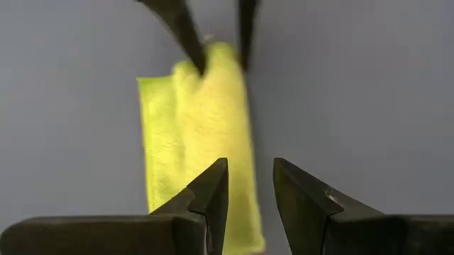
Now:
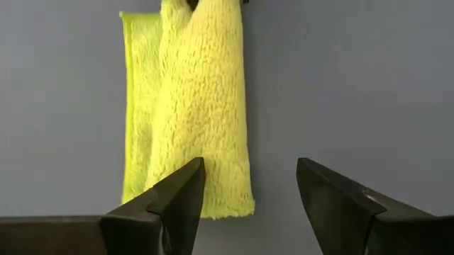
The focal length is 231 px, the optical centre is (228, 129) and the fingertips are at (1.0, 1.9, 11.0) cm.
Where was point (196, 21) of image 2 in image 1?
[206, 86]
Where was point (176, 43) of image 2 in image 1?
[189, 103]
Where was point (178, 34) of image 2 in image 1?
[190, 95]
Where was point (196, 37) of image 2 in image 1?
[208, 99]
